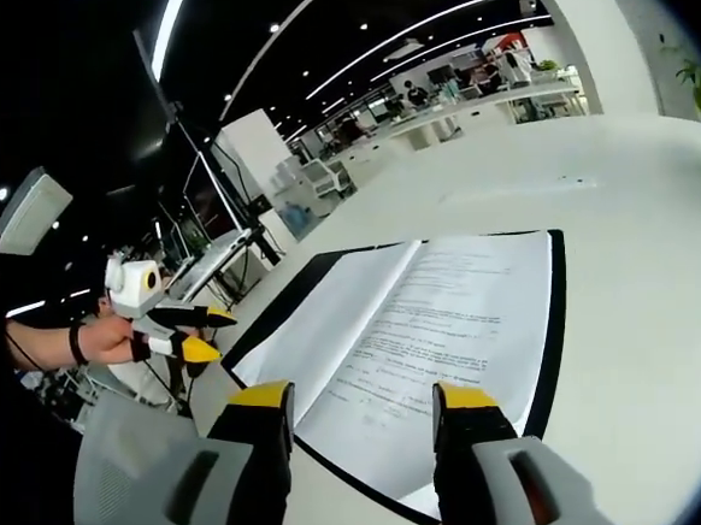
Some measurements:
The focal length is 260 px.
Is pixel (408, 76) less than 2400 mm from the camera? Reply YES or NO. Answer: NO
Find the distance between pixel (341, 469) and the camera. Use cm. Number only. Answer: 15.3
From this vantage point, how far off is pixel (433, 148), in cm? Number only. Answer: 91.5
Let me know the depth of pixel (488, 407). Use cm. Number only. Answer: 7.6
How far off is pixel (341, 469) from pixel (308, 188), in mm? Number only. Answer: 3769
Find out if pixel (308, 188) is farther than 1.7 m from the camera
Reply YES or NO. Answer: YES
